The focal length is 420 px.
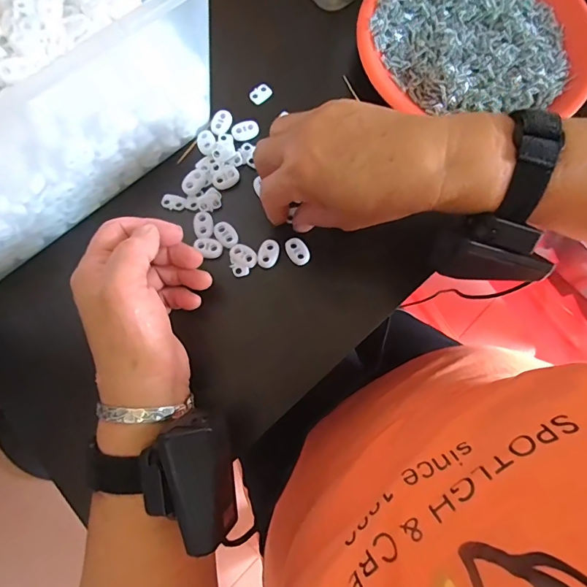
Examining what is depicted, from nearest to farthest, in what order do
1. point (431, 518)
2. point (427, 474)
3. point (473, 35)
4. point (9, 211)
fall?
point (431, 518), point (427, 474), point (9, 211), point (473, 35)

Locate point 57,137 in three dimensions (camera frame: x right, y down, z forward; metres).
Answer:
(-0.154, -0.102, 0.275)

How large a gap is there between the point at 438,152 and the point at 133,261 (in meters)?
0.18

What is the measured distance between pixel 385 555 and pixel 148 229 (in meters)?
0.22

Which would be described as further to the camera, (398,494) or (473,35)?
(473,35)

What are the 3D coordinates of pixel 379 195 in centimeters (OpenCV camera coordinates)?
(5.0, -5.7, 24.6)

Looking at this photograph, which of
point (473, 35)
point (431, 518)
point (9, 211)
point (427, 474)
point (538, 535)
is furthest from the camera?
point (473, 35)

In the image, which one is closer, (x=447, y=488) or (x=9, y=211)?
(x=447, y=488)

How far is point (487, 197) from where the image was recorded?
23.8 cm

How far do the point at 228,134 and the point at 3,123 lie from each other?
0.16 meters

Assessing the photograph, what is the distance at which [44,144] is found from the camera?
0.27 m

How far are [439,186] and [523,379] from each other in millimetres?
124

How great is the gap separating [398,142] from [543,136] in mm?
77

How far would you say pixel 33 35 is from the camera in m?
0.27

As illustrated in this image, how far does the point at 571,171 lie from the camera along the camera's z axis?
0.754 ft

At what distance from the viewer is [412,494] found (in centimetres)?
21.2

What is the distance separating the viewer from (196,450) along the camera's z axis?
8.23 inches

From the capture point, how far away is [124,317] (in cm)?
22.4

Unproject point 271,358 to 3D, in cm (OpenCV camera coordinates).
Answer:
(-1.7, 5.1, 32.7)

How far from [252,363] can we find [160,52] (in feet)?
0.76

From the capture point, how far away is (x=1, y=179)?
0.27 metres

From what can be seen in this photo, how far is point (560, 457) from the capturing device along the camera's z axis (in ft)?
0.61

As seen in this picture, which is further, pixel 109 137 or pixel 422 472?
pixel 109 137
